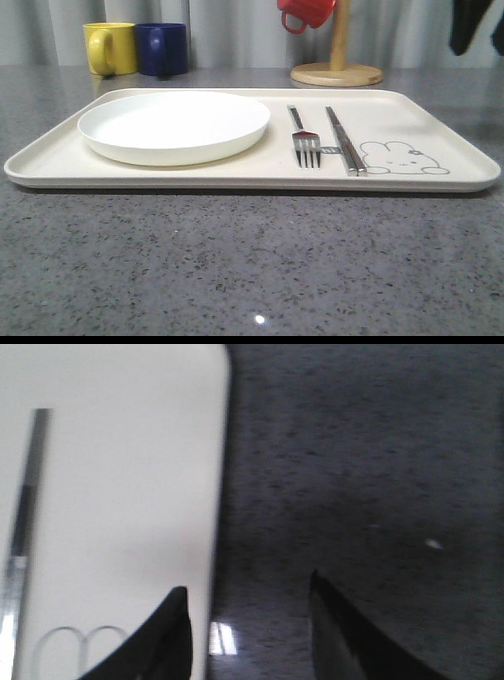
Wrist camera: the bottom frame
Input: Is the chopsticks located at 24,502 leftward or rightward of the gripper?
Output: Left, that's it.
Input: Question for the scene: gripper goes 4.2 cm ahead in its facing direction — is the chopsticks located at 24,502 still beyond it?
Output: yes
